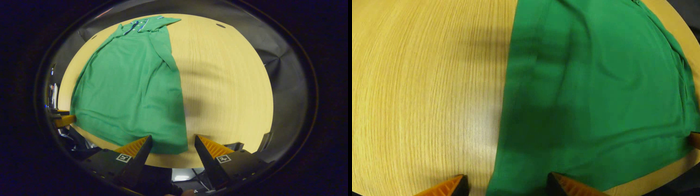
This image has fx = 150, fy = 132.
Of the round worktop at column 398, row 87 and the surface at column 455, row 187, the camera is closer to the surface at column 455, row 187.
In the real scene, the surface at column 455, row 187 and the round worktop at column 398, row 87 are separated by 12.5 centimeters, point to point.
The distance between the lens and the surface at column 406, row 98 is 11.6 centimeters.
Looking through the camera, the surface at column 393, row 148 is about 10.6 centimeters away.
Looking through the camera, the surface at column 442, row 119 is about 12.0 centimeters away.
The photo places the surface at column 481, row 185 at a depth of 11.9 centimeters.
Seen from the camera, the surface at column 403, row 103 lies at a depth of 11.5 centimeters.
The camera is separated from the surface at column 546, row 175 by 12.6 centimeters.
